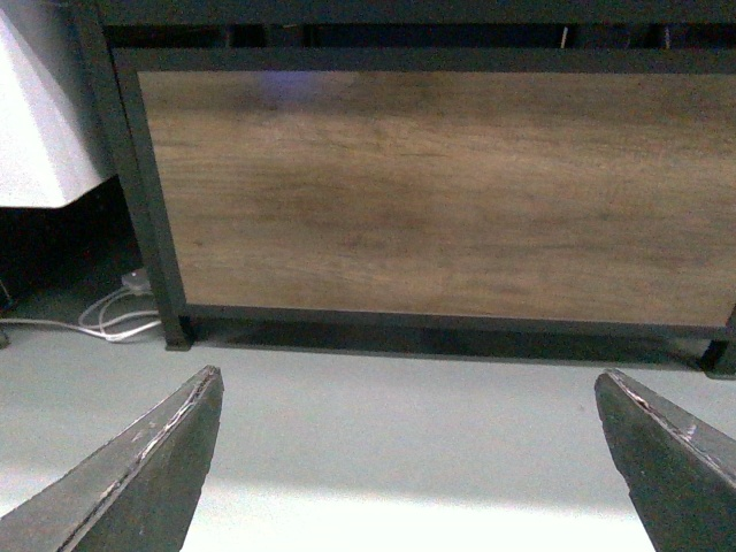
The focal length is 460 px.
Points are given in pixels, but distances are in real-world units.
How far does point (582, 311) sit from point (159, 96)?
2.379ft

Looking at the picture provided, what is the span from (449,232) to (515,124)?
0.18 meters

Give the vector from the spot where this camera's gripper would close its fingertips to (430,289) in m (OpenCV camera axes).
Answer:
(0.096, -0.010, 0.656)

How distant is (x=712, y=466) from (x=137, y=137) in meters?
0.74

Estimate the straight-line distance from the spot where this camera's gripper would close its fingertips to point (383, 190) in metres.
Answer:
0.60

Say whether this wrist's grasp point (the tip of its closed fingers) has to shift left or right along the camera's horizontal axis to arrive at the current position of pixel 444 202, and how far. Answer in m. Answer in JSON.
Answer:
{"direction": "right", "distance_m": 0.107}

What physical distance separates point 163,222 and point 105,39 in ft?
0.85

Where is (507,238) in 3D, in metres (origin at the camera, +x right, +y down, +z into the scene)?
(0.217, -0.067, 0.710)

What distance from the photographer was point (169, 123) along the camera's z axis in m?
0.65

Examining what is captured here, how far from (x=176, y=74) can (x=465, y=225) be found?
0.46m

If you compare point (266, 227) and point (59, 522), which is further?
point (266, 227)

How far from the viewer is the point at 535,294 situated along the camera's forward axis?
74.7 cm

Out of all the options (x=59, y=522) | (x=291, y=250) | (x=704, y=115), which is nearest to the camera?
(x=59, y=522)

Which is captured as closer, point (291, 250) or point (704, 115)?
point (704, 115)

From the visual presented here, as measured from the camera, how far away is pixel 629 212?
0.67 m

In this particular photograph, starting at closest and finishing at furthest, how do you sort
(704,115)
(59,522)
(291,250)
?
(59,522) < (704,115) < (291,250)

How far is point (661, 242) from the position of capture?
0.69 m

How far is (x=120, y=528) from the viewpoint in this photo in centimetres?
6.6

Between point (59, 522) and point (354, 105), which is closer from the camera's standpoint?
point (59, 522)

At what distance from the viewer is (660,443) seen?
0.08 metres

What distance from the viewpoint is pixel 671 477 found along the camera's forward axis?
0.255ft

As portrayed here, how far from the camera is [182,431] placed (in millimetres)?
80

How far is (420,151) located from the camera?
0.64 meters

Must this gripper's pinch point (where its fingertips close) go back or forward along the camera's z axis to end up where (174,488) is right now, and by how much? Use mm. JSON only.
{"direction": "back", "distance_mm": 21}

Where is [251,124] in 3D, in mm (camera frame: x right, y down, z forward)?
(-165, -222, 645)

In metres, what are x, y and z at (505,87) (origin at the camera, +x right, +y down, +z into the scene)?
(0.178, -0.251, 0.591)

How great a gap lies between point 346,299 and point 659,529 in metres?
0.71
